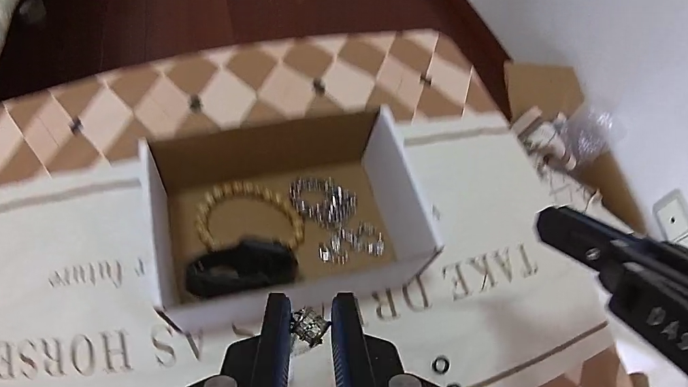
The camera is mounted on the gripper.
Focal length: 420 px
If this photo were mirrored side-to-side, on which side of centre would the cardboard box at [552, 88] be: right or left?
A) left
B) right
A
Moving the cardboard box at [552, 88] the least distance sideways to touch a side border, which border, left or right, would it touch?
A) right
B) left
A
